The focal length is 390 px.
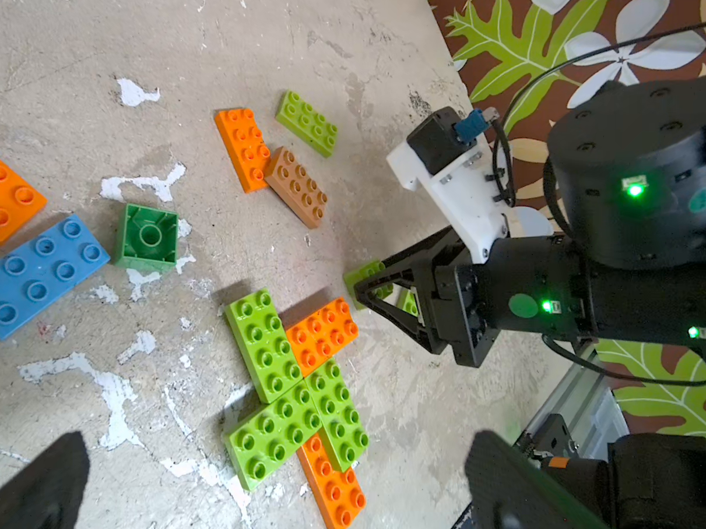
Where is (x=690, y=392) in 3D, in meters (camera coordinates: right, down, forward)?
(0.445, 0.158, 0.639)

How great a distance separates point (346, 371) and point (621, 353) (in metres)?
0.537

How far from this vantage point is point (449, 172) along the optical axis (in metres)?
0.264

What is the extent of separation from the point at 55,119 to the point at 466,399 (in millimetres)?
420

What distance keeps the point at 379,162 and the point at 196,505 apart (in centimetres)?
33.6

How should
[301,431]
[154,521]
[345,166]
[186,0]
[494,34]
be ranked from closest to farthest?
1. [154,521]
2. [301,431]
3. [186,0]
4. [345,166]
5. [494,34]

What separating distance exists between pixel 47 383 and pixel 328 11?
0.444m

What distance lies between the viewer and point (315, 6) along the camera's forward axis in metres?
0.429

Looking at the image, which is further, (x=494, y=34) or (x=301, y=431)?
(x=494, y=34)

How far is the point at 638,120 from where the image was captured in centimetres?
18.9

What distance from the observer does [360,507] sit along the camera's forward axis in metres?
0.286

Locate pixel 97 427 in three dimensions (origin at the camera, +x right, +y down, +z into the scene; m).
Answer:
(-0.134, 0.081, 0.191)

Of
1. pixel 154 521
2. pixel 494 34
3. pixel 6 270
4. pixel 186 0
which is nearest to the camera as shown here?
pixel 6 270

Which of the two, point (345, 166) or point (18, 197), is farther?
point (345, 166)

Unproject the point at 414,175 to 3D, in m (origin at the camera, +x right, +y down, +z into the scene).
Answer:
(0.038, -0.057, 0.271)

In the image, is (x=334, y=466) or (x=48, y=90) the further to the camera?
(x=334, y=466)

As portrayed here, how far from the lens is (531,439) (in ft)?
1.608

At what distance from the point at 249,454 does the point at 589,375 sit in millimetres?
588

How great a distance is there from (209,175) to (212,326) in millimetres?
105

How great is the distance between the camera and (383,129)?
45.6 centimetres

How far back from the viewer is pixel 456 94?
62.3 cm

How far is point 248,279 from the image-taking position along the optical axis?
0.279 m

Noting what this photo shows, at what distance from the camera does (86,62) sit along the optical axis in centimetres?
22.6
